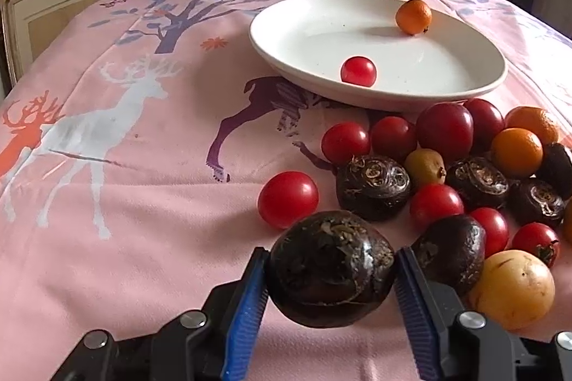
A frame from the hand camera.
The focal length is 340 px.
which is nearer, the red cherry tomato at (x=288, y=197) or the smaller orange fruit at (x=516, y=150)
the red cherry tomato
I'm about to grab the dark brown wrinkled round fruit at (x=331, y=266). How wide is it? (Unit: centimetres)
4.2 cm
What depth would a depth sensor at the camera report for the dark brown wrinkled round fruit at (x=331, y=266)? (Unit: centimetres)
10.1 cm
